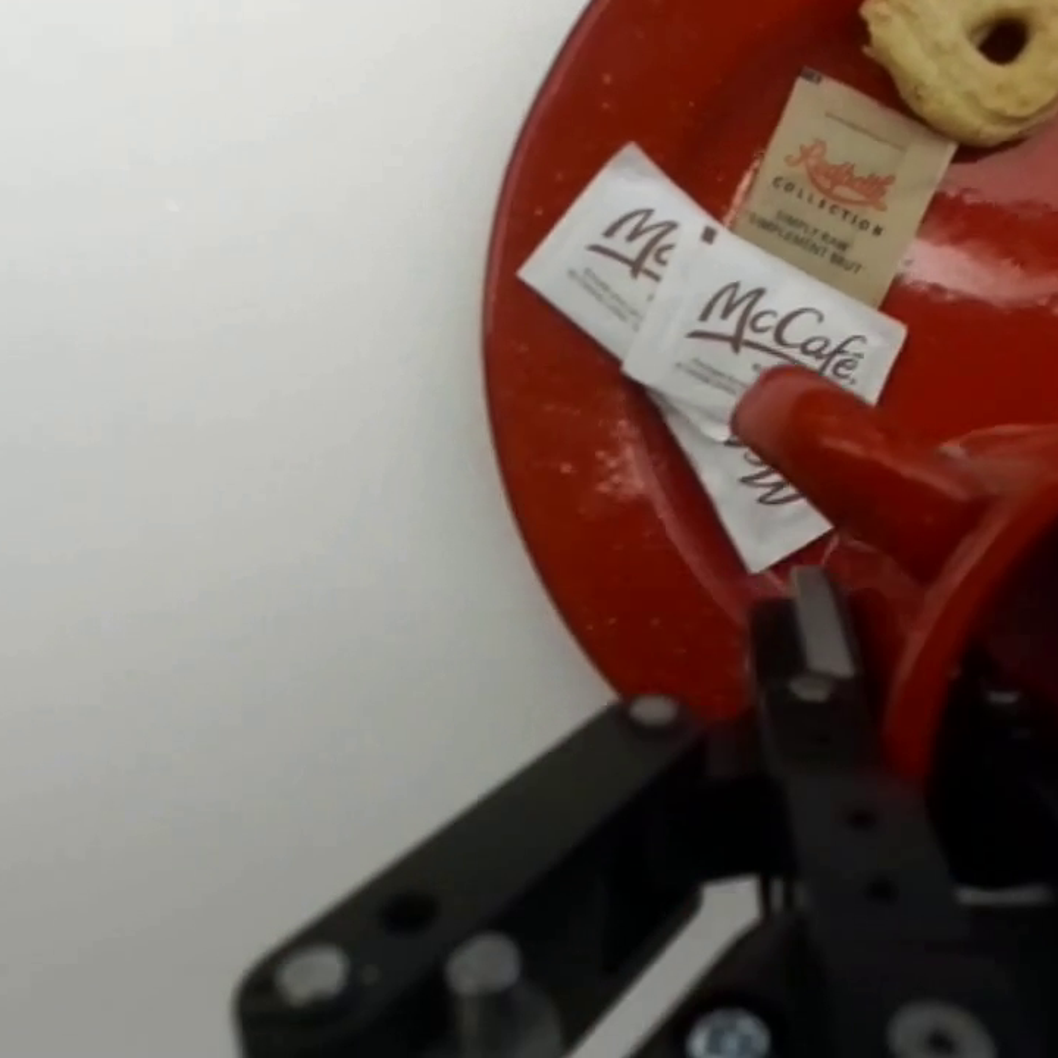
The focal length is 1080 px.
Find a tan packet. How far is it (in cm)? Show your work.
Pixel: (842, 193)
Endpoints: (800, 268), (883, 104)
Size in pixels = sqrt((883 - 800)**2 + (268 - 104)**2) = 184 px
Physical size ~ 4.4 cm
Distance = focal length * physical size / size in pixels = 1080 * 4.4 / 184 = 25.8 cm
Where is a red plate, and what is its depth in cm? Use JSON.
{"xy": [567, 498], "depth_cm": 26.1}
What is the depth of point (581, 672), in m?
0.283
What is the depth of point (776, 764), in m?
0.112
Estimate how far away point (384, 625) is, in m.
0.280
